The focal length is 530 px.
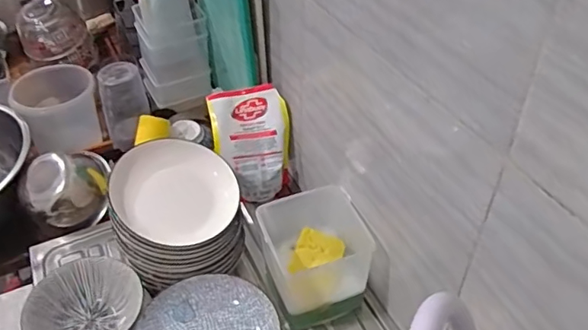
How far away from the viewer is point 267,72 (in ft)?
3.065

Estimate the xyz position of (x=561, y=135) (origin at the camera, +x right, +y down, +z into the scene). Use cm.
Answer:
(20.5, -2.3, 42.7)

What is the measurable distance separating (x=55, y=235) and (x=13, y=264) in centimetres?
9.8

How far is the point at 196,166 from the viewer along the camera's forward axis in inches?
32.46

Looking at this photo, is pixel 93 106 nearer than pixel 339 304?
No

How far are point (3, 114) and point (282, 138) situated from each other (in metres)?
0.643

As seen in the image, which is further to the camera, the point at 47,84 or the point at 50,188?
the point at 47,84

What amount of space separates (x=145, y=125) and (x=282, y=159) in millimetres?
281

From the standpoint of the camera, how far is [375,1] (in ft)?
1.967

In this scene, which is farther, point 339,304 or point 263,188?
point 263,188

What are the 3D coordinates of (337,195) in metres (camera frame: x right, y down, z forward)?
(0.064, 0.044, 0.800)

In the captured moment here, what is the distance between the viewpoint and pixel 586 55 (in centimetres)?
38.8

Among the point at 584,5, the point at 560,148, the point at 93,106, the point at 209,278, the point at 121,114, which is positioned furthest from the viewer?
the point at 93,106

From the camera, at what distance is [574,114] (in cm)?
41.1

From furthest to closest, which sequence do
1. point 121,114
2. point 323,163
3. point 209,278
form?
point 121,114 > point 323,163 > point 209,278

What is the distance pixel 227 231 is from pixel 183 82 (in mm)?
457

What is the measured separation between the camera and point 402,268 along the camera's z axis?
30.86 inches

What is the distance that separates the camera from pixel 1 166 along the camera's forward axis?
3.449 ft

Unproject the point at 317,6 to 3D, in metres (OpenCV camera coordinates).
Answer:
(0.031, -0.215, 0.716)

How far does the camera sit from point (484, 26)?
0.470 metres

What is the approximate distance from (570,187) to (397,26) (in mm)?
251

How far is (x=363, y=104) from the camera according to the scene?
73.3 cm

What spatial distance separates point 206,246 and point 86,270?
0.660 feet
